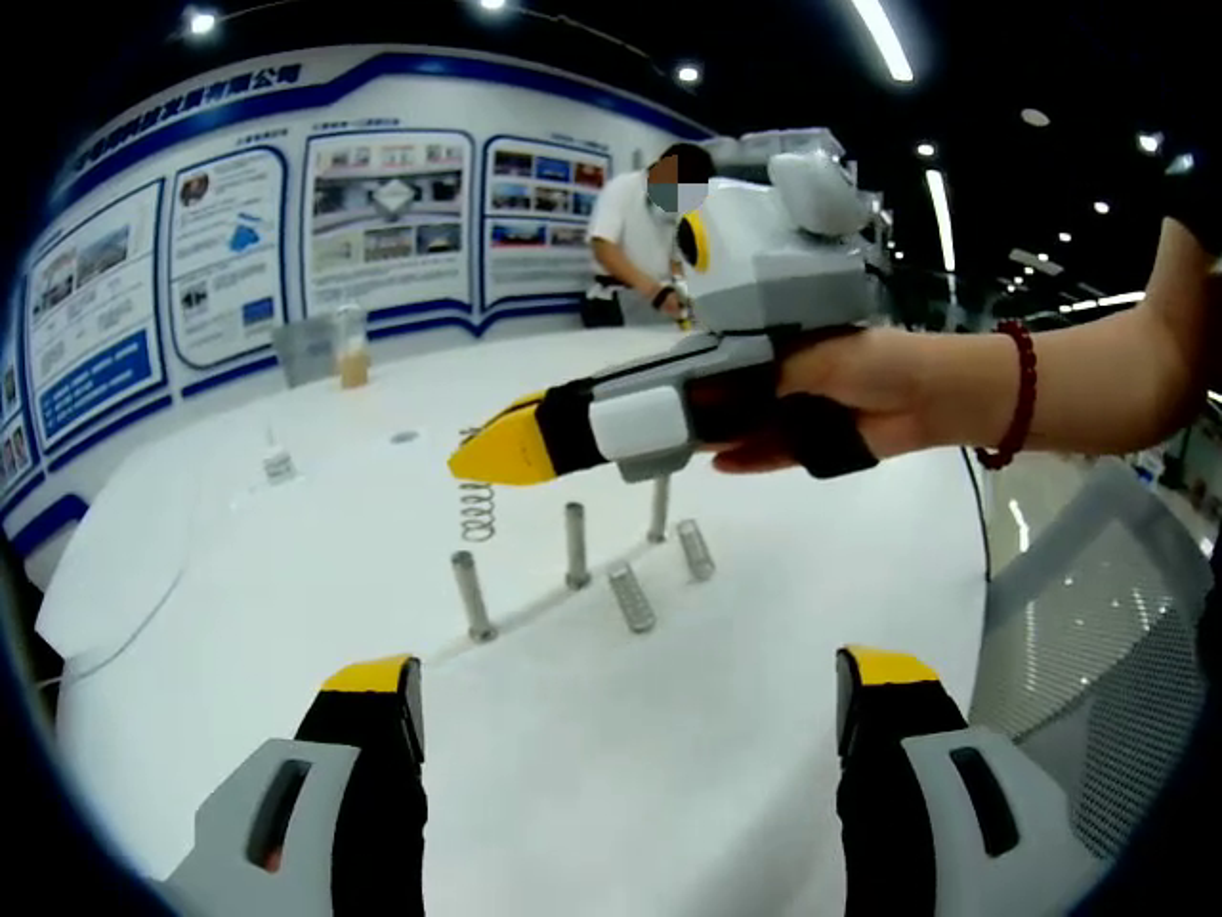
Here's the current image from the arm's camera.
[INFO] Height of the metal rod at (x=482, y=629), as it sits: 6 cm.
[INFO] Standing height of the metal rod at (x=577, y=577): 6 cm.
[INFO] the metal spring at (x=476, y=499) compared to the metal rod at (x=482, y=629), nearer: The metal rod.
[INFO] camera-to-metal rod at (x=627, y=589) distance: 25 cm.
